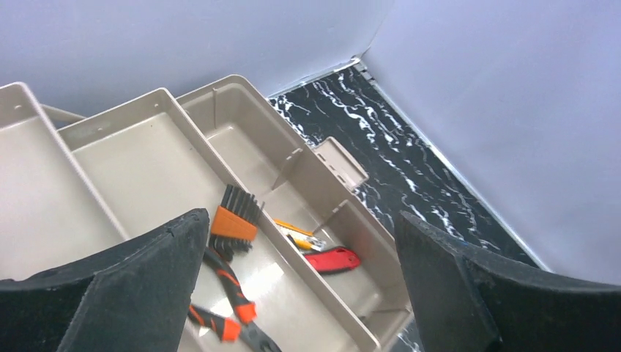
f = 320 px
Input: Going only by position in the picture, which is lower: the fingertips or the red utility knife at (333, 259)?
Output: In the picture, the red utility knife at (333, 259) appears lower than the fingertips.
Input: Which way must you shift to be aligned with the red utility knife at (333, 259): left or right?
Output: Right, as far as I can tell.
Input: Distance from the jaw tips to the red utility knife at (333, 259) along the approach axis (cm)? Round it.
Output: It's 14 cm.
